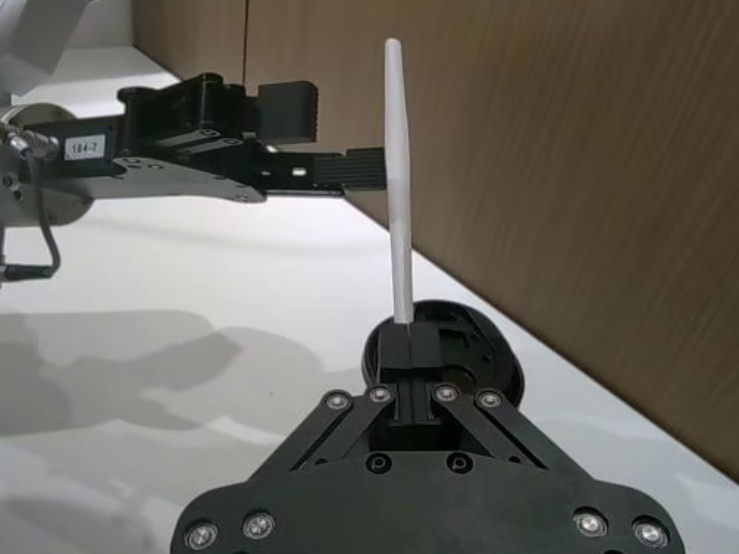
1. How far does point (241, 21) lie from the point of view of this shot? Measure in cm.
about 71.6 cm
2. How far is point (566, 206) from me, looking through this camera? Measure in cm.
about 44.2 cm
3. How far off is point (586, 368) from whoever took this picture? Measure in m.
about 0.471 m
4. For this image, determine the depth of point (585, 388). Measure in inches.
about 17.8 in
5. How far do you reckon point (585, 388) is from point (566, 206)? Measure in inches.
about 5.6 in
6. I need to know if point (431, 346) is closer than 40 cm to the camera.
yep
